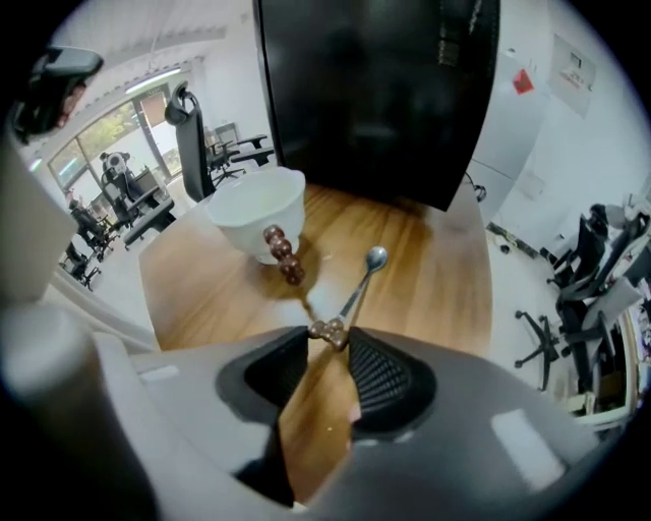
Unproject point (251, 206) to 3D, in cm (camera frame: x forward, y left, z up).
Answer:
(17.6, 9.5, 6.1)

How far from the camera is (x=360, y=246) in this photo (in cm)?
19.9

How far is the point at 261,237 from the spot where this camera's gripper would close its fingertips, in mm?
86

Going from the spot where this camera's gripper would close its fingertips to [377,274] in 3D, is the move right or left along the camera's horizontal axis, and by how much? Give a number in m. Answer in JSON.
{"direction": "right", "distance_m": 0.065}

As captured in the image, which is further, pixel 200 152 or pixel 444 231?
pixel 200 152

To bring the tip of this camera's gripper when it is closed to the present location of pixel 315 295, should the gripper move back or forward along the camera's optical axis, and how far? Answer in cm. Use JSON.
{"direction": "forward", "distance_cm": 5.2}

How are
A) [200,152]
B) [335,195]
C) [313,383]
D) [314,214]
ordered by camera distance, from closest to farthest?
[313,383] < [314,214] < [335,195] < [200,152]

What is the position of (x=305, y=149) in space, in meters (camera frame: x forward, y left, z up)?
(0.261, 0.042, 0.204)

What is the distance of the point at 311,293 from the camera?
16.0 cm

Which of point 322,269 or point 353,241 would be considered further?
point 353,241

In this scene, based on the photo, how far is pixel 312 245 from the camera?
0.203 m

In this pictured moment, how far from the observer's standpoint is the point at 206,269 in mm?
186

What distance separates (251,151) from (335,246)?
0.753 meters

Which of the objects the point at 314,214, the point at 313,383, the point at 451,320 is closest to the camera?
the point at 313,383

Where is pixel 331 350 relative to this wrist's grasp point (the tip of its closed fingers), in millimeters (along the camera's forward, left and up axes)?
(16, -10, -32)

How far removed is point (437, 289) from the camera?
15.2 centimetres

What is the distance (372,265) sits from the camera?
17.4 cm

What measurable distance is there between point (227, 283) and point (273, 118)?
1.040 ft

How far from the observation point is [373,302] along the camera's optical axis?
15.0cm

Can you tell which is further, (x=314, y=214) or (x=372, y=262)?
(x=314, y=214)

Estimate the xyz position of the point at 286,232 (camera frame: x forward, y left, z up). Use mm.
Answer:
(140, 39, 21)

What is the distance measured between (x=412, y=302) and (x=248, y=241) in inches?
6.81

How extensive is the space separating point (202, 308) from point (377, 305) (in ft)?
0.663

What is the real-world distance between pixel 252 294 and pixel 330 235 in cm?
12.6

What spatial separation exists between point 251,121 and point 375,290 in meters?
3.535

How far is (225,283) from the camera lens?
0.564 ft

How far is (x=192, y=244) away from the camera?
0.220 m
